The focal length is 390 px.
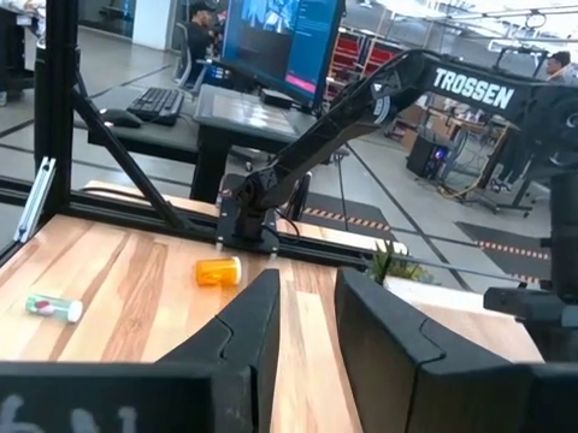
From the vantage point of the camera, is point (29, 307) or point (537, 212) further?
point (537, 212)

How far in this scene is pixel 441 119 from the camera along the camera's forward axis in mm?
5198

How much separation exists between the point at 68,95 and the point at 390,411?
0.707 meters

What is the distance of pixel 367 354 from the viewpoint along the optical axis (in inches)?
3.17

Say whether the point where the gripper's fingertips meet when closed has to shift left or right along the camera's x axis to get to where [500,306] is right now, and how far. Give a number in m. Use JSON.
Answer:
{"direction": "right", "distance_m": 0.183}

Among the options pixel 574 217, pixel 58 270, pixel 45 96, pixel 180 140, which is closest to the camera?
pixel 574 217

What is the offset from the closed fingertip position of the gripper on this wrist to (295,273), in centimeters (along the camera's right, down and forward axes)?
(0.6, 8.9, 63.4)

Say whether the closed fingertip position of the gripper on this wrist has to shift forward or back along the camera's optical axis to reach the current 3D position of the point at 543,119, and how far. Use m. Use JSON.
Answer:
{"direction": "forward", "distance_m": 0.270}

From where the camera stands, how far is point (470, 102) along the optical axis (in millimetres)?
436

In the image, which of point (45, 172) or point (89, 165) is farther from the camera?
point (89, 165)

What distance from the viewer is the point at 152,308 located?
0.555 metres

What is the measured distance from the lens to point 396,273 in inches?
25.96

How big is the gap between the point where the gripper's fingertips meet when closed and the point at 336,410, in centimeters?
43.9

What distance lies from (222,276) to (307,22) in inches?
25.77

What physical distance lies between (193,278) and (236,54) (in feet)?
3.067

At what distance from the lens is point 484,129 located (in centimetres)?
473.5

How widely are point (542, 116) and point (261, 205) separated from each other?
45.6 centimetres

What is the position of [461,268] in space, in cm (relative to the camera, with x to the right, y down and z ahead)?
(126.3, 38.4, 290.9)

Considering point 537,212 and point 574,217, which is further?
point 537,212

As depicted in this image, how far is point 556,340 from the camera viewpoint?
35.7 centimetres

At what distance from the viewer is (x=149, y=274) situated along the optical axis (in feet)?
2.038

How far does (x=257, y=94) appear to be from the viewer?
1.532 meters

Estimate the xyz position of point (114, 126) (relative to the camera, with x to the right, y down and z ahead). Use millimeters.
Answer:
(-467, -241, 1025)

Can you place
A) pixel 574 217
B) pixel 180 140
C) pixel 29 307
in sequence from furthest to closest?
pixel 180 140 → pixel 29 307 → pixel 574 217

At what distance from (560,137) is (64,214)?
754 millimetres

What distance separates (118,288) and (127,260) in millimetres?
75

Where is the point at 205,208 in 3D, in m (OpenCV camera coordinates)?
(-0.192, -0.018, 0.886)
